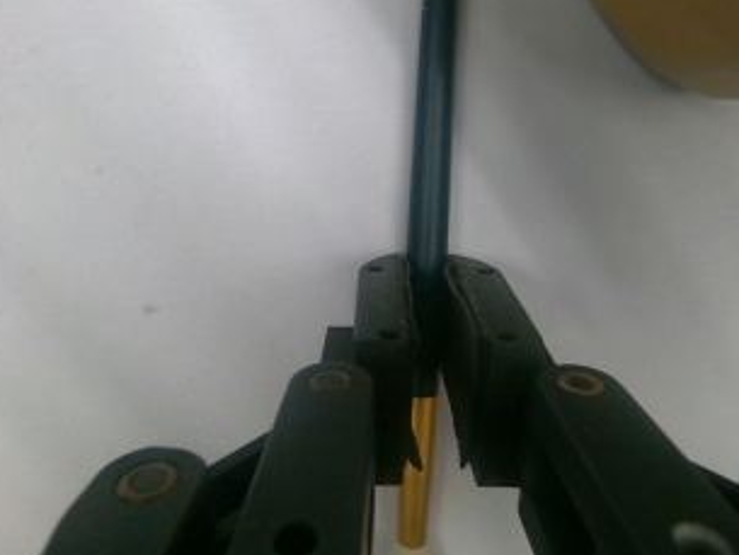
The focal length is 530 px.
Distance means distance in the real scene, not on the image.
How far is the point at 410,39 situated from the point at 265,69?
1.04 inches

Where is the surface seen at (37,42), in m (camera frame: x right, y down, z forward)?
(-0.059, -0.042, 0.095)

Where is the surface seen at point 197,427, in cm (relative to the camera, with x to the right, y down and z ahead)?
(-3.6, 3.2, 11.1)

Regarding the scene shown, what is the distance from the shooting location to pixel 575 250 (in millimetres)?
100

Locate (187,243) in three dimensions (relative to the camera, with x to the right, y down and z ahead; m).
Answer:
(-0.035, -0.007, 0.102)

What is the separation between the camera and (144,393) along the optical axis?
0.11m

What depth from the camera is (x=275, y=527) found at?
0.05 metres

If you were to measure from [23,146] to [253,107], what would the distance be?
0.04m

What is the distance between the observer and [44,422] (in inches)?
4.41

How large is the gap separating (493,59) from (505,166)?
0.02m

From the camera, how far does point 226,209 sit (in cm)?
10.1

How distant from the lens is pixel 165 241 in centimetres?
10.2

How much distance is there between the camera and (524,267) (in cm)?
10.1

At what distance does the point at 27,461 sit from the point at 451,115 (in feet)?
0.38

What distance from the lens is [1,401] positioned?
0.365ft

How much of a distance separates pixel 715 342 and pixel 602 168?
0.141 feet

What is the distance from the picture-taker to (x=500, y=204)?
0.325ft

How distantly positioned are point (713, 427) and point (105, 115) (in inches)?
5.34
